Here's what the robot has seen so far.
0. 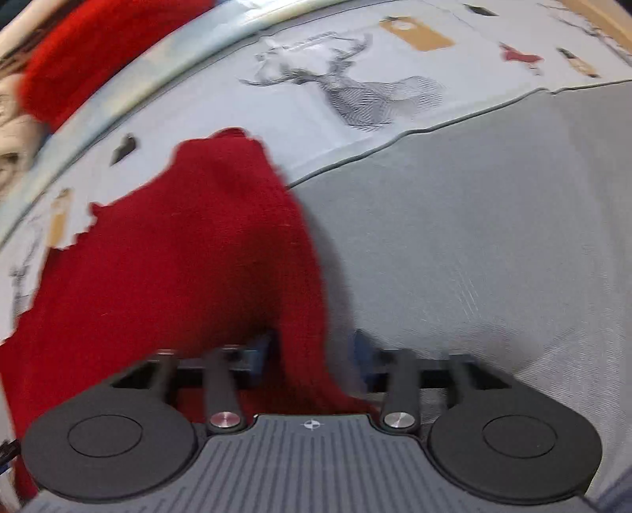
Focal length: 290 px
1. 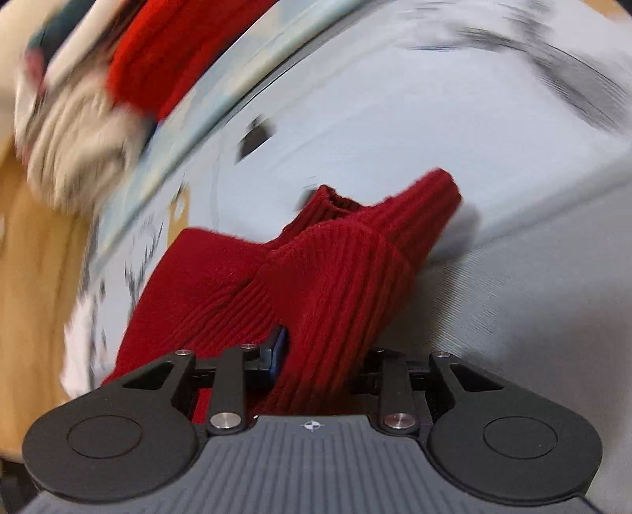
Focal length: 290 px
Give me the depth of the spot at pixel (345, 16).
roughly 30.0 centimetres
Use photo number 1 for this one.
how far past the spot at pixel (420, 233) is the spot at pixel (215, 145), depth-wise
roughly 28.5 centimetres
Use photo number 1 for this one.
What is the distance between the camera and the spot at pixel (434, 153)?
roughly 17.3 centimetres
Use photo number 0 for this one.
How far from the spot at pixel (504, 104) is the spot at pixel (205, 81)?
roughly 39.4 centimetres
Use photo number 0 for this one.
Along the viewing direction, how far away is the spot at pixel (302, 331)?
roughly 13.3 centimetres
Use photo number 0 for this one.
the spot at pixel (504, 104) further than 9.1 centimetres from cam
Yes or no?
yes
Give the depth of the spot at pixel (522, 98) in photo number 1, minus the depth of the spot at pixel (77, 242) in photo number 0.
-9.0 centimetres
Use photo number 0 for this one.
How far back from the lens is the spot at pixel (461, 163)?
roughly 20.9 centimetres
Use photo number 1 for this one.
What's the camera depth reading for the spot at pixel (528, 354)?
roughly 10.9 centimetres
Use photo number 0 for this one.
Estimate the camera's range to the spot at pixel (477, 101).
roughly 22.7 centimetres
